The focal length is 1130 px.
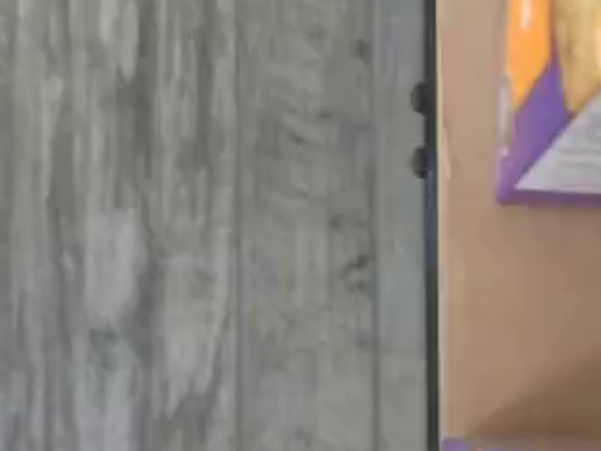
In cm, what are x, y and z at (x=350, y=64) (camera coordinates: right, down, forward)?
(1.8, -5.6, 40.5)

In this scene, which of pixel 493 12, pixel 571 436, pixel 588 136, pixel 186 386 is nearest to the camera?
pixel 588 136

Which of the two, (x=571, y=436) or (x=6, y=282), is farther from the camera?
(x=6, y=282)

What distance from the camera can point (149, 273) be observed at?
39.3cm

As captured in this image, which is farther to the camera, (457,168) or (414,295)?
(414,295)

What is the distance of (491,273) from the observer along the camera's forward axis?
0.325m

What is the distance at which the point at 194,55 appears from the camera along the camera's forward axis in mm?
405

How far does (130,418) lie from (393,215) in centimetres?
11.3

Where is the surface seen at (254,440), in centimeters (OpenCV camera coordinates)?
(-1.6, 7.3, 38.3)

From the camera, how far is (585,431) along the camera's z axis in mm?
317

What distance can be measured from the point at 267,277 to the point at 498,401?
0.105 metres

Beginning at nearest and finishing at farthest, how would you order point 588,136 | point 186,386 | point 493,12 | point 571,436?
point 588,136 → point 571,436 → point 493,12 → point 186,386

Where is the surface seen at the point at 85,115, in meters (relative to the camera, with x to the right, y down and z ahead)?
(-0.073, -0.037, 0.401)

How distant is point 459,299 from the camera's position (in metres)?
0.324

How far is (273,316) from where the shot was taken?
39.0 centimetres

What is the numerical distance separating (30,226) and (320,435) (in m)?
0.120

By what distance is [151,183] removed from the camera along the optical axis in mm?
398

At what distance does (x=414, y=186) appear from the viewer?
1.304 ft

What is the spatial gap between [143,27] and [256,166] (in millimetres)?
61

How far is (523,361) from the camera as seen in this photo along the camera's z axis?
32.0 cm

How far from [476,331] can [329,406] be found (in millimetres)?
81

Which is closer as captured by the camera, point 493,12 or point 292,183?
point 493,12

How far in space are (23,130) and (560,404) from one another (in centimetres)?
20.4
